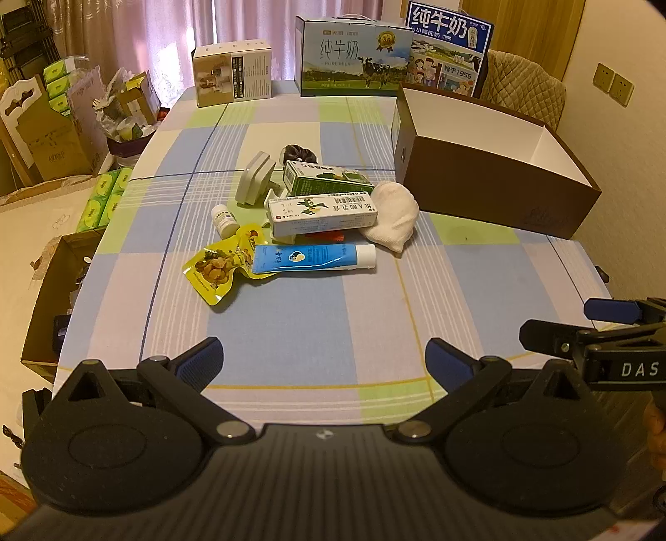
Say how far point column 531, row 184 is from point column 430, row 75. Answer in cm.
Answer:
51.6 cm
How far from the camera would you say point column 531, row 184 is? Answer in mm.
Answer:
370 mm
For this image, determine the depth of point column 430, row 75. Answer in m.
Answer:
0.696 m
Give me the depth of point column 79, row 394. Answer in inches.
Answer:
2.4 in
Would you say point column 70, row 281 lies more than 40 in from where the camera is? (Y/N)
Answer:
N
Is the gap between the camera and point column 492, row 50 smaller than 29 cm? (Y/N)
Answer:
N
